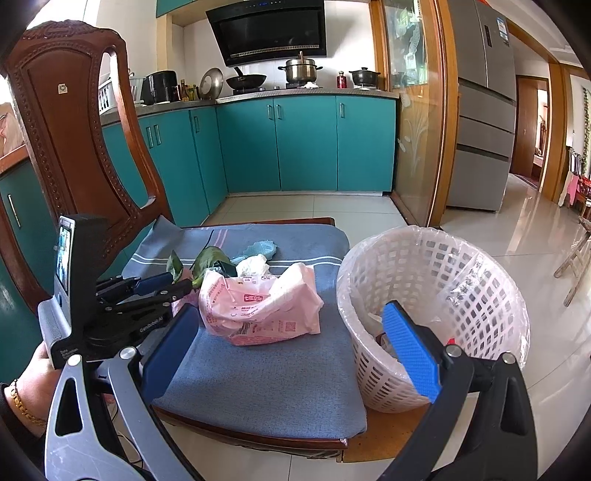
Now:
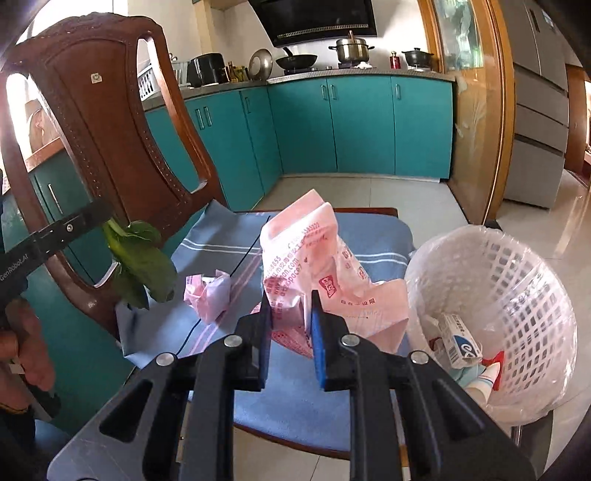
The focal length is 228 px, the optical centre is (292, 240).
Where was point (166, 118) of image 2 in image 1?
[120, 134]
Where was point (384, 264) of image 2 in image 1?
[321, 266]
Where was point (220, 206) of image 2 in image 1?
[167, 222]
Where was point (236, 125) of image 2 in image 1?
[184, 145]
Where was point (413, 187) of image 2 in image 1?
[356, 202]
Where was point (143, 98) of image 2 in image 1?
[101, 113]
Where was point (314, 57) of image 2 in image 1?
[263, 78]
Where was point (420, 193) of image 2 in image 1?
[362, 207]
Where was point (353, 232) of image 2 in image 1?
[291, 241]
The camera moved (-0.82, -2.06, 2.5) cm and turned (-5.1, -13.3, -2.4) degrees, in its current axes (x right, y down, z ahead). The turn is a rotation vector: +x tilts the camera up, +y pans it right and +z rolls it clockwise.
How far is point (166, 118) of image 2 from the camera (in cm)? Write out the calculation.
Match in image 1: (120, 134)
Lens distortion: too large to triangulate
Estimated depth ≈ 66.8 cm
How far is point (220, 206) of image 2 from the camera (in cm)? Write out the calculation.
Match in image 1: (167, 222)
Lens distortion: too large to triangulate
Estimated depth ≈ 50.0 cm
